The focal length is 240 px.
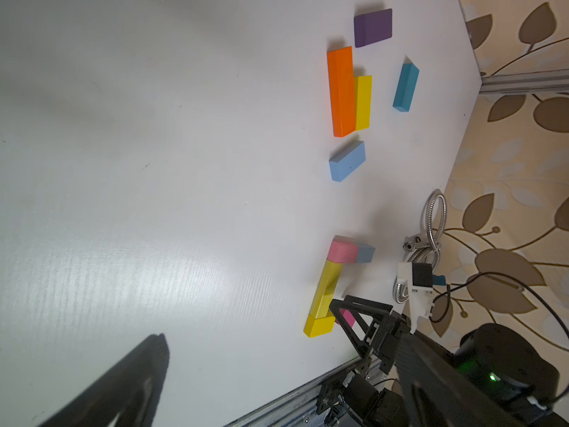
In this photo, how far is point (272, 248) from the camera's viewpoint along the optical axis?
0.29 metres

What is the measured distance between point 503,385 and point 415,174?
356mm

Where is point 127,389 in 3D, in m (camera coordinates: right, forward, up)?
(-0.048, 0.072, -0.050)

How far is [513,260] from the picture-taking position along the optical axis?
59.9 centimetres

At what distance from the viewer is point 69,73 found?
14.3 centimetres

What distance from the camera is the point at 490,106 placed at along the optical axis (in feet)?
2.19

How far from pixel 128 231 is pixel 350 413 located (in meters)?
0.55

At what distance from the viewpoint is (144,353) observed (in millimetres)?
81

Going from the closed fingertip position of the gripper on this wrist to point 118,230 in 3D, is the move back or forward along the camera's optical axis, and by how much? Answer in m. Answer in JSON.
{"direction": "forward", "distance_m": 0.086}

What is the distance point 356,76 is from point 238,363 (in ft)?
1.24

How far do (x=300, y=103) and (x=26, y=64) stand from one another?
210 millimetres

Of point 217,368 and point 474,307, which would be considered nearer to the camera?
point 217,368

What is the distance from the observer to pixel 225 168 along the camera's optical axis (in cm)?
22.4

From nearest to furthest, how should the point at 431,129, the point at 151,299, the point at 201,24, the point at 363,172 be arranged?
the point at 201,24 → the point at 151,299 → the point at 363,172 → the point at 431,129

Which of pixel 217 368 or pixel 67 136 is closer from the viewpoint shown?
pixel 67 136

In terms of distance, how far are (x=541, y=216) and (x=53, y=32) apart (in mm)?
876

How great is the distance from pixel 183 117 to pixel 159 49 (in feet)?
0.14

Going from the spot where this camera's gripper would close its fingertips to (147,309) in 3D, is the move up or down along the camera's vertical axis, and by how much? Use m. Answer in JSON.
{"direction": "down", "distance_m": 0.029}

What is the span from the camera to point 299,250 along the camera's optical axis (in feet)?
1.06

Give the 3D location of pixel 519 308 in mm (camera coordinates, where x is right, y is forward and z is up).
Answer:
(572, 583, -217)

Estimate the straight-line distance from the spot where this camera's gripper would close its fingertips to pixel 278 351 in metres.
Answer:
0.29

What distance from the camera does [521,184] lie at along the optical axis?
0.60m

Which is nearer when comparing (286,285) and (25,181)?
(25,181)

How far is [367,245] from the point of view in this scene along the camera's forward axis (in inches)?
16.98

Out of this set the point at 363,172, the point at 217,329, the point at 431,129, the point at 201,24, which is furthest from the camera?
the point at 431,129

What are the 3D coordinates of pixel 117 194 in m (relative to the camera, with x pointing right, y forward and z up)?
(-0.123, 0.175, 0.013)

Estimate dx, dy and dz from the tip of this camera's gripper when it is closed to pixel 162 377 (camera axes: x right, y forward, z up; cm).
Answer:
(-4.7, -0.3, -1.0)
